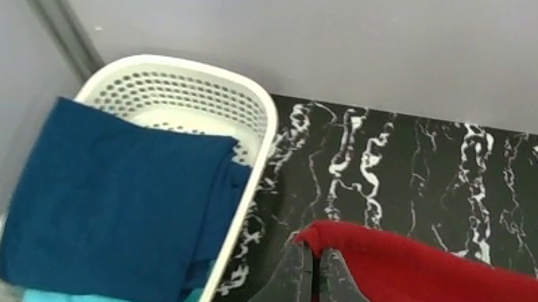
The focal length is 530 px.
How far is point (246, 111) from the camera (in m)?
0.64
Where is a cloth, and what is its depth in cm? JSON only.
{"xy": [122, 206], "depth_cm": 56.0}
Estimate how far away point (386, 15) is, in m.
0.56
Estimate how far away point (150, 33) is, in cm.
65.1
